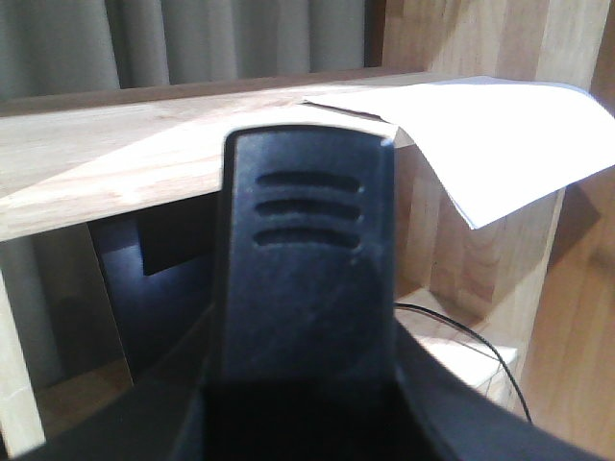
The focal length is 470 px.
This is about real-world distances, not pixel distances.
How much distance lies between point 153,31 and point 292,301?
0.574 meters

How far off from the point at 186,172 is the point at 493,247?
0.505 metres

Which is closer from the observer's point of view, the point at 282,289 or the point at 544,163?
the point at 282,289

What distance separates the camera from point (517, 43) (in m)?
0.552

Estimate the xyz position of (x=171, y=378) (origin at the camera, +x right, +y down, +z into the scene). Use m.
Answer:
(-0.020, 0.027, 0.077)

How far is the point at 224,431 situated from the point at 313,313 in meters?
0.024

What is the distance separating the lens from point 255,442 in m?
0.079

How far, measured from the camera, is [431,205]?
0.712 meters

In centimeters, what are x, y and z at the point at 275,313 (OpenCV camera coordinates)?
(-0.3, 1.7, 8.1)

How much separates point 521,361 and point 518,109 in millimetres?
387

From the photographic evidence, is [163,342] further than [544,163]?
Yes

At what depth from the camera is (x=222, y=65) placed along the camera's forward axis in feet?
2.196

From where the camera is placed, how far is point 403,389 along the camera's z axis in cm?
7.4

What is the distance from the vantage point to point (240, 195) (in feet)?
0.281

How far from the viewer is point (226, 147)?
0.088 metres

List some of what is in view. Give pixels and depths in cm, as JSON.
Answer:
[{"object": "paper", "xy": [480, 130], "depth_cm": 38.4}, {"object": "stapler", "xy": [303, 260], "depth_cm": 8.4}]

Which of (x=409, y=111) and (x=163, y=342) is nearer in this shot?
(x=409, y=111)

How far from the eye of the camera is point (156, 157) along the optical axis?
0.278 metres
